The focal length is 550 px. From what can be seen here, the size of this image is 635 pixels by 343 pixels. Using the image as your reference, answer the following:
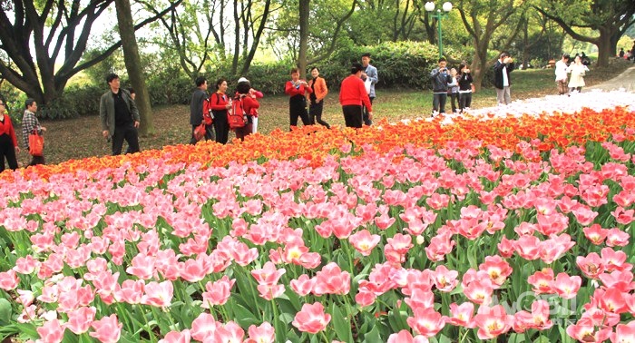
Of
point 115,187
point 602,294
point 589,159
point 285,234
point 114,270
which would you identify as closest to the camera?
point 602,294

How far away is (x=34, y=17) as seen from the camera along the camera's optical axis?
1852 cm

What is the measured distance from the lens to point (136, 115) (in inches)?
361

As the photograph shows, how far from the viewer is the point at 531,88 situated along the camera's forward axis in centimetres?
2467

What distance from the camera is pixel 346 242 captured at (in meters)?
2.72

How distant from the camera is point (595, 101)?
9625 millimetres

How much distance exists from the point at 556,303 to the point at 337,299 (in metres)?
0.85

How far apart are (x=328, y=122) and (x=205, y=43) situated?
13.9 meters

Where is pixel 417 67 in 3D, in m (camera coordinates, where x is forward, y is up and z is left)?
(25.22, 4.77, -4.61)

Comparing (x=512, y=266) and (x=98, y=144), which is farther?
(x=98, y=144)

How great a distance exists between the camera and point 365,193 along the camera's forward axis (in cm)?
307

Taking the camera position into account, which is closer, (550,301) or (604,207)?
(550,301)

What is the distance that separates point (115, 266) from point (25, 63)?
17.9m

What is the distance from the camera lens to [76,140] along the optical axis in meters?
16.0

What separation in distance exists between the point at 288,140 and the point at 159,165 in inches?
61.7

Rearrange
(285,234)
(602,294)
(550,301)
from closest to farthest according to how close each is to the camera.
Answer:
1. (602,294)
2. (550,301)
3. (285,234)

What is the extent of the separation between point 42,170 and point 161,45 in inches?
740

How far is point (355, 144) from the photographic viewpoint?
20.8ft

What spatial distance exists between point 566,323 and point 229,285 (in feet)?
3.71

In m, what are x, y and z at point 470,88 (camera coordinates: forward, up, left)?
(14.50, 2.19, -4.04)

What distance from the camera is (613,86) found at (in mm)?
22547

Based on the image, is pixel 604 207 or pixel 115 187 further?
pixel 115 187

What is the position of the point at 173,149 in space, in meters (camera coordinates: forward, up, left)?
(7.05, 0.29, 1.85)
